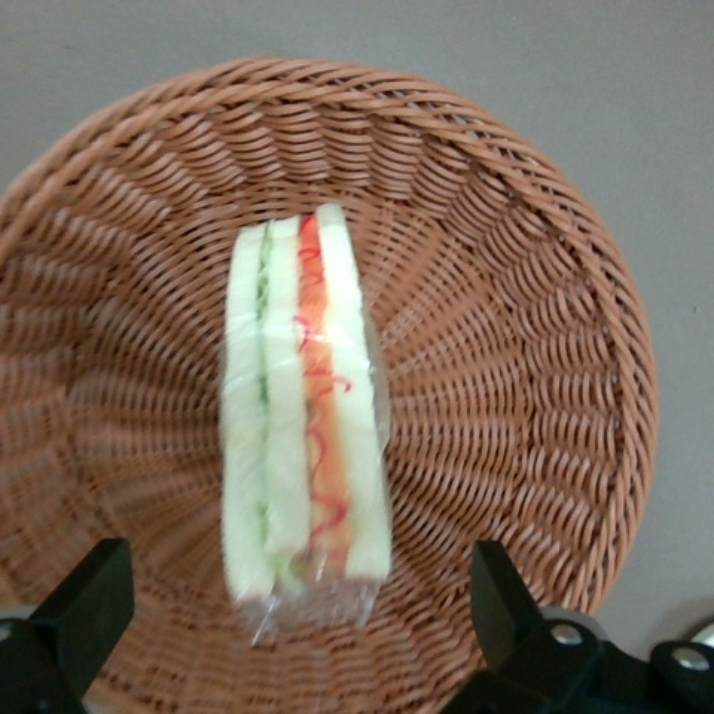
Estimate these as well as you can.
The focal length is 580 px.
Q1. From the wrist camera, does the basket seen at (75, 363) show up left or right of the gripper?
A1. Left.

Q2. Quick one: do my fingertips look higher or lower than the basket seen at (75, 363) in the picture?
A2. Lower.

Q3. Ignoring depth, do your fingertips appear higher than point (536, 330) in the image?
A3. No.

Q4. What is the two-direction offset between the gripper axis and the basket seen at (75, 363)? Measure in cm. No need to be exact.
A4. Left: 11 centimeters, up: 4 centimeters.

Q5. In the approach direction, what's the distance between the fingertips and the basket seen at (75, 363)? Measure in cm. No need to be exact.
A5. 11 centimeters.

